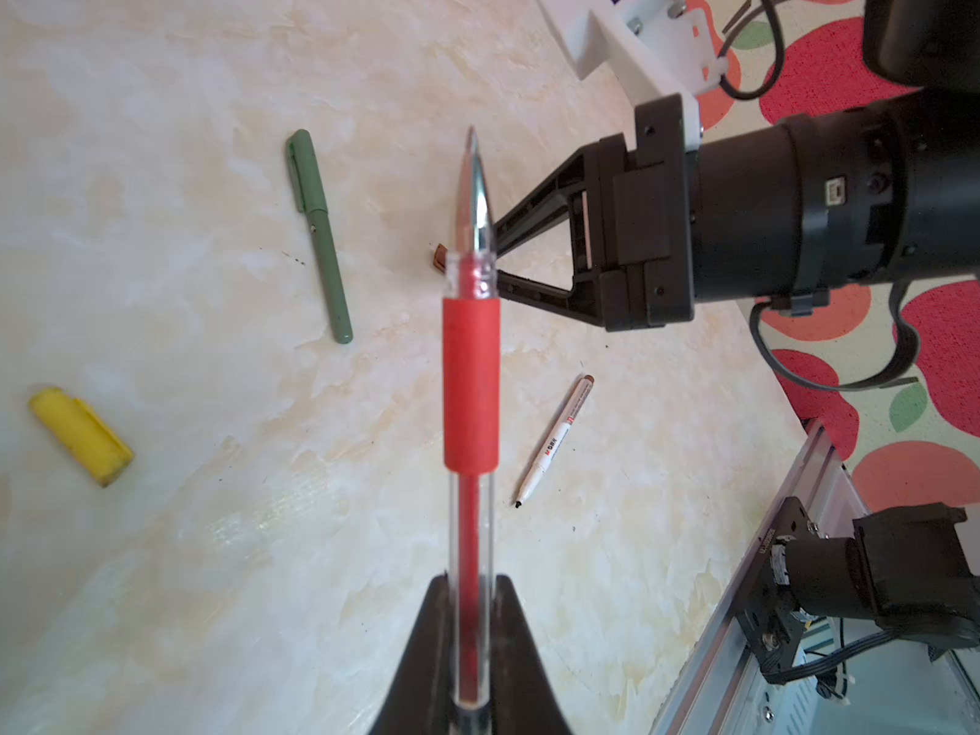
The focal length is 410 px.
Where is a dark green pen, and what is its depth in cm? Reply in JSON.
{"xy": [300, 146], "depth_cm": 26.4}
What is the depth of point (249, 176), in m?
0.250
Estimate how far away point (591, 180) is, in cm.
13.8
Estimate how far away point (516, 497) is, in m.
0.275
